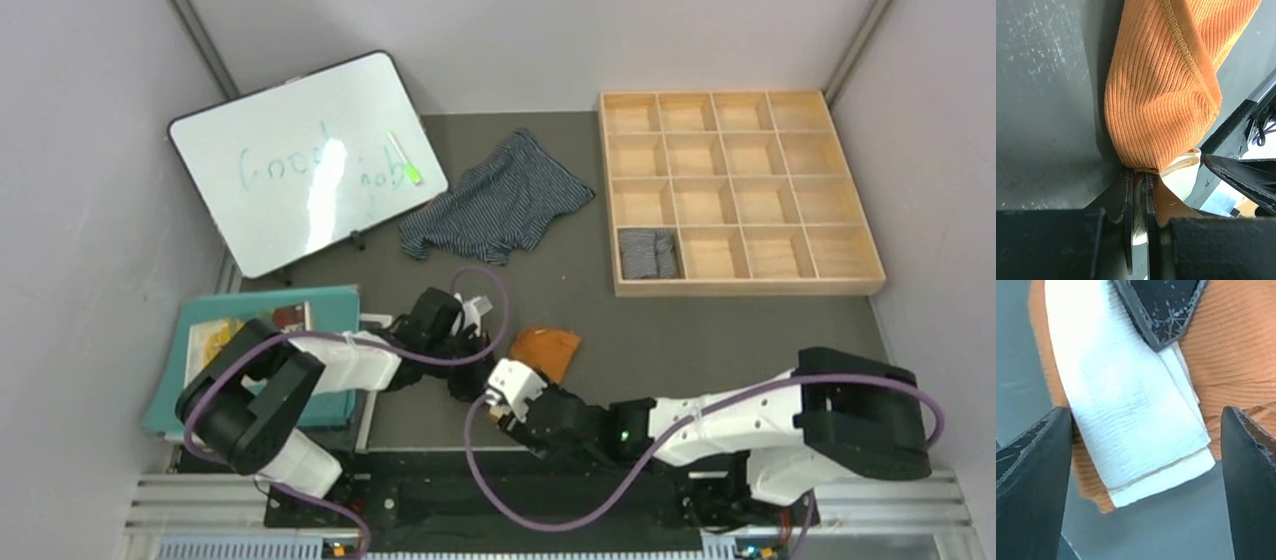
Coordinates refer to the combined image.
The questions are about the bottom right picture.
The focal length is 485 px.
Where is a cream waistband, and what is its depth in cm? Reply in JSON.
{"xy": [1128, 386], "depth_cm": 15.1}
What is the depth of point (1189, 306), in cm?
15.3
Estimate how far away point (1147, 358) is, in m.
0.153
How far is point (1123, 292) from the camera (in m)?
0.137
